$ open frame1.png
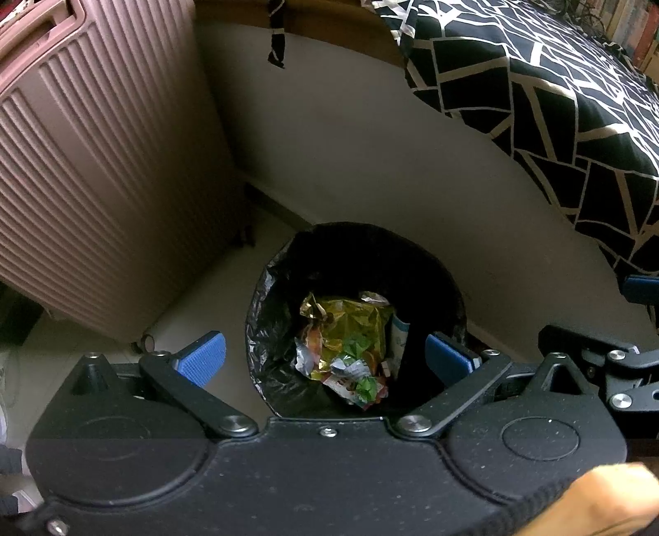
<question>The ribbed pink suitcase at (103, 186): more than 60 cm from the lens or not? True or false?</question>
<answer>False.</answer>
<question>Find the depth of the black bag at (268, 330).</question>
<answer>About 38.7 cm.</answer>
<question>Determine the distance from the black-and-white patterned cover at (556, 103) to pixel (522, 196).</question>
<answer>About 14.7 cm.</answer>
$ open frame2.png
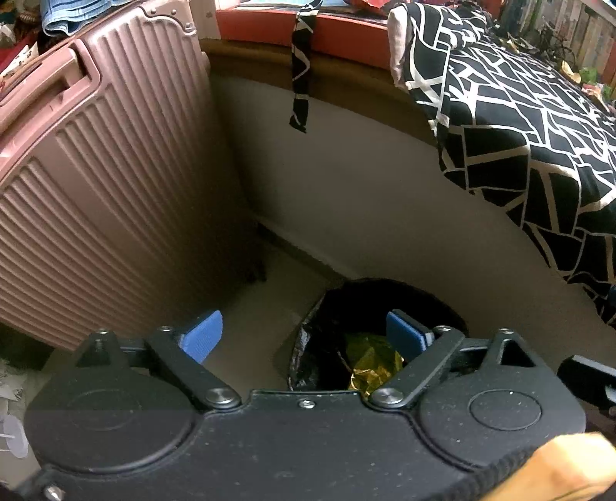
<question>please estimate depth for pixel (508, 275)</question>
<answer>About 37.2 cm.</answer>
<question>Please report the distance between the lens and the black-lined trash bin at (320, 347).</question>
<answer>About 44.4 cm.</answer>
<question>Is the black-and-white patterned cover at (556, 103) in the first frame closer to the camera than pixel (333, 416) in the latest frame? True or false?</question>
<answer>False.</answer>
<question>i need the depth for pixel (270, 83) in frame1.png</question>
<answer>About 43.6 cm.</answer>
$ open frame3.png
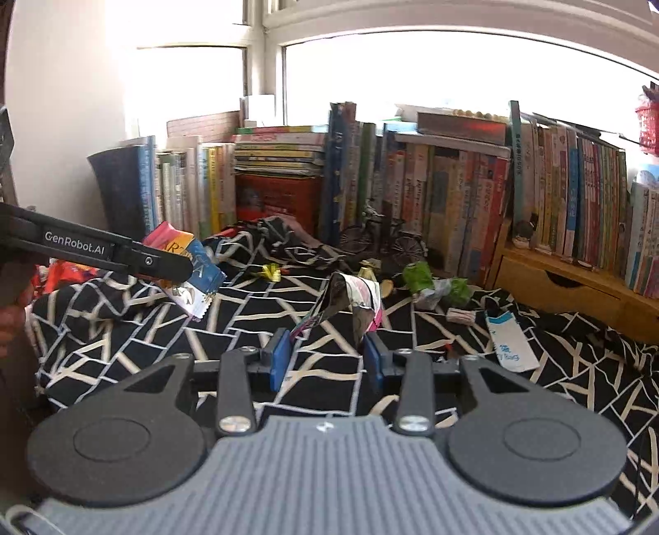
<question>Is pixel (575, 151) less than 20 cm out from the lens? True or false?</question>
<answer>False.</answer>
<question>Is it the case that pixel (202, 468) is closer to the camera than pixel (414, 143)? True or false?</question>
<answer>True.</answer>
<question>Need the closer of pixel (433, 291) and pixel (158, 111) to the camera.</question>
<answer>Pixel (433, 291).</answer>
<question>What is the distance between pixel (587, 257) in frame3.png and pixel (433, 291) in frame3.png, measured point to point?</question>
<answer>About 30.1 cm.</answer>
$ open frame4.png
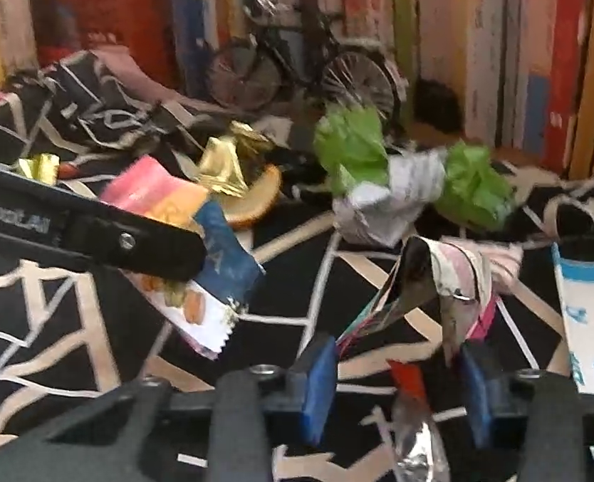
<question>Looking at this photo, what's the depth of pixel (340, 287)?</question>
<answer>About 24.8 cm.</answer>
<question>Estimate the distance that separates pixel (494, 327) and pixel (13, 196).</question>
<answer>About 19.0 cm.</answer>
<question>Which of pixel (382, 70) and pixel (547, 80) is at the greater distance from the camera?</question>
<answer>Pixel (382, 70).</answer>
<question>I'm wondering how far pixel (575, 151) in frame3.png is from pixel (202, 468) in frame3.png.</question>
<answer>About 56.3 cm.</answer>
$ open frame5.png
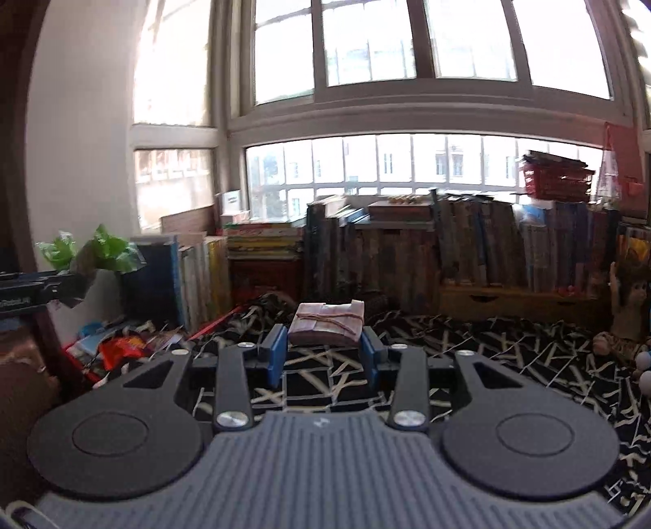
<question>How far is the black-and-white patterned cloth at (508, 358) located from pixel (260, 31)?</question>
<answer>About 135.0 cm.</answer>
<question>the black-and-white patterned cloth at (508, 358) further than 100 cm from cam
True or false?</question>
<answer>False.</answer>
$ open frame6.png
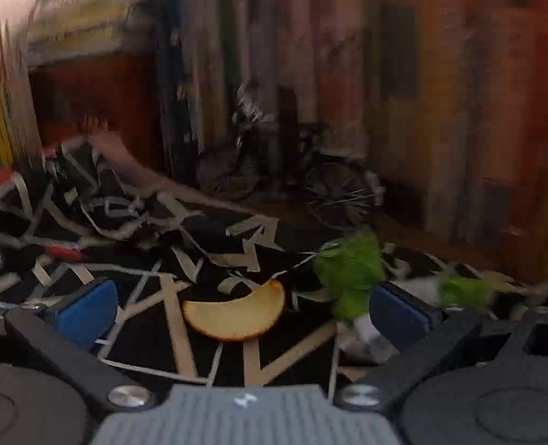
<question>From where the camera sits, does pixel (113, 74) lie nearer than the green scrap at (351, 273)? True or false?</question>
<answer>False.</answer>
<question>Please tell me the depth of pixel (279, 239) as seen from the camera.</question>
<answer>About 31.4 cm.</answer>
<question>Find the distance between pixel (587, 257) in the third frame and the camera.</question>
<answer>About 38.7 cm.</answer>
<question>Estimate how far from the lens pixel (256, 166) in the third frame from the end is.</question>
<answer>About 31.1 cm.</answer>
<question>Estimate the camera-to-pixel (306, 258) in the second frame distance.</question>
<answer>About 81.6 cm.</answer>
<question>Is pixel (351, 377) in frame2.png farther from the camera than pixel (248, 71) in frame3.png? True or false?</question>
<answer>False.</answer>
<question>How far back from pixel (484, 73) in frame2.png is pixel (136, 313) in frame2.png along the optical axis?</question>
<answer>About 18.0 cm.</answer>
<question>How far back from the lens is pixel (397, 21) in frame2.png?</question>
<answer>About 20.4 cm.</answer>
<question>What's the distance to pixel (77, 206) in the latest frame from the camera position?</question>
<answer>About 37.5 cm.</answer>
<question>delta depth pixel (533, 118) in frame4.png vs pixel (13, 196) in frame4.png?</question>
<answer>About 20.1 cm.</answer>
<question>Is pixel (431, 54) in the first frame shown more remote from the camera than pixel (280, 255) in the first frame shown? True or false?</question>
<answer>False.</answer>
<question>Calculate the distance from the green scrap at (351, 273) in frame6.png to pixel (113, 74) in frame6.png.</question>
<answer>About 33.5 cm.</answer>
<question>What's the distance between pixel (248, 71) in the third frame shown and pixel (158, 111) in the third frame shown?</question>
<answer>About 32.1 cm.</answer>
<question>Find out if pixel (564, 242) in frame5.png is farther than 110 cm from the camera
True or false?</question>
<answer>False.</answer>
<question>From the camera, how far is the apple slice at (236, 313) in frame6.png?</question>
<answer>About 25.2 cm.</answer>
